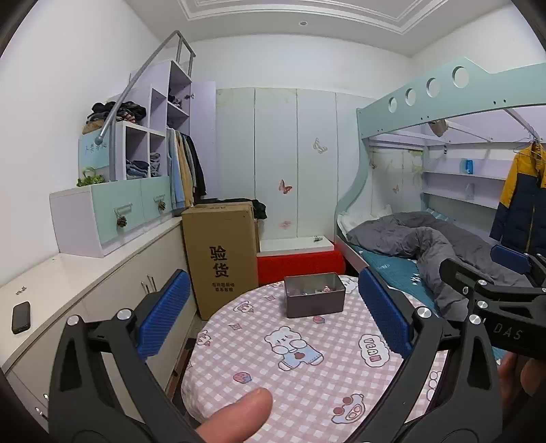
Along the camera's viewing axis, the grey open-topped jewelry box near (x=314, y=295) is 45 centimetres out.
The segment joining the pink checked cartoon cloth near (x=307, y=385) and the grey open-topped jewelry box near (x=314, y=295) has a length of 21 centimetres.
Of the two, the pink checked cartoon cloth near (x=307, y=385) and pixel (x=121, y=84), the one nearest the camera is the pink checked cartoon cloth near (x=307, y=385).
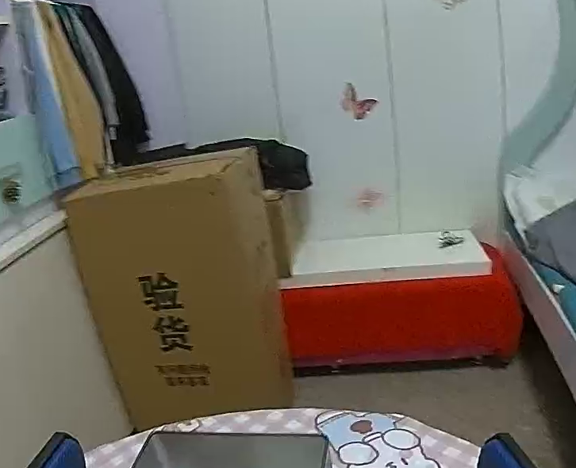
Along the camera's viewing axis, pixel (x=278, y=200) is 148 centimetres out.
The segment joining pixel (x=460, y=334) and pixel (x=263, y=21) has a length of 124 centimetres.
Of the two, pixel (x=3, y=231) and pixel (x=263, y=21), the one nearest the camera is pixel (x=3, y=231).
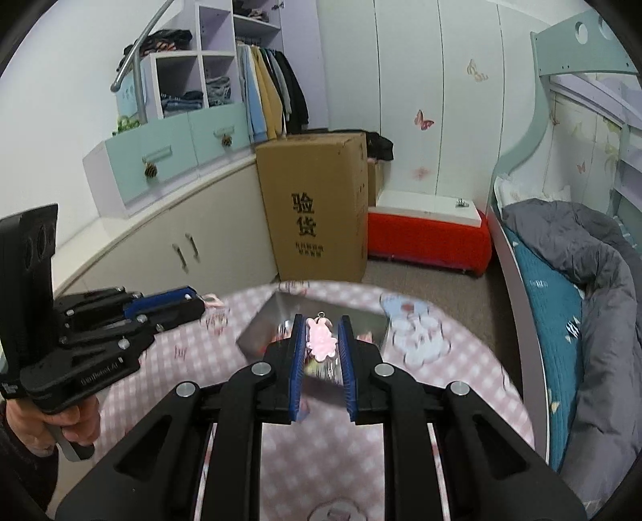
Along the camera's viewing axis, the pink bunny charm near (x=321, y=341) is 12 centimetres out.
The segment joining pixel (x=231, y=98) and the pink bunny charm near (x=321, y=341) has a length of 132 centimetres.
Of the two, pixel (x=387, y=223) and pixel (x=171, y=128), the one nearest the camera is pixel (x=171, y=128).
